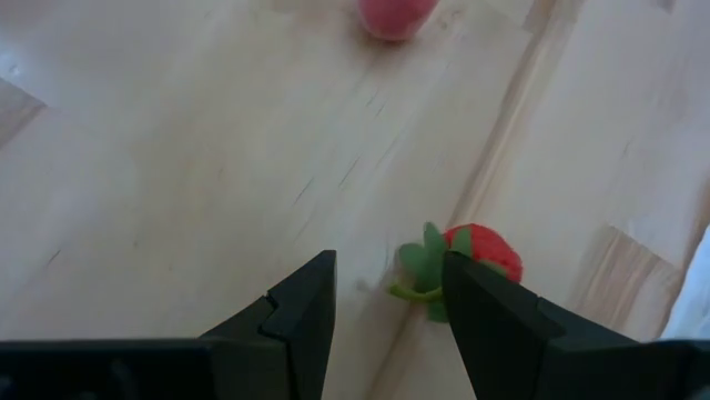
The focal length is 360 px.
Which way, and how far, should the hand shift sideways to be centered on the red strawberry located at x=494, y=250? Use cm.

3.3 cm right.

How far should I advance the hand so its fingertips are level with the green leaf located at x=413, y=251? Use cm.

1.6 cm.

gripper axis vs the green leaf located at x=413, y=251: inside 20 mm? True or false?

True.

